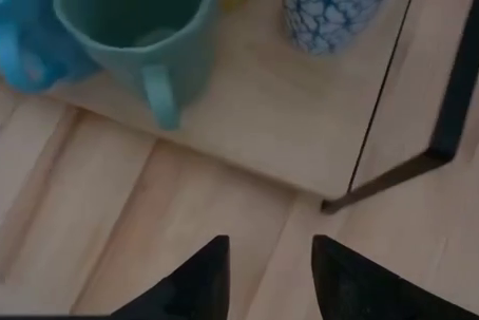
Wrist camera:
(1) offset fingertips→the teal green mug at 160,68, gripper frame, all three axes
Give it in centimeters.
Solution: left 5.8, up 5.6 and forward 11.0
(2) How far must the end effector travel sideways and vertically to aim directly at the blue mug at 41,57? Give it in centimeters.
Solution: left 14.9 and up 6.3
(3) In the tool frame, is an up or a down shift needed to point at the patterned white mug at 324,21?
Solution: up
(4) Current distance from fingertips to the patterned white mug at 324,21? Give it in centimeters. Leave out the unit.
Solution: 18.9
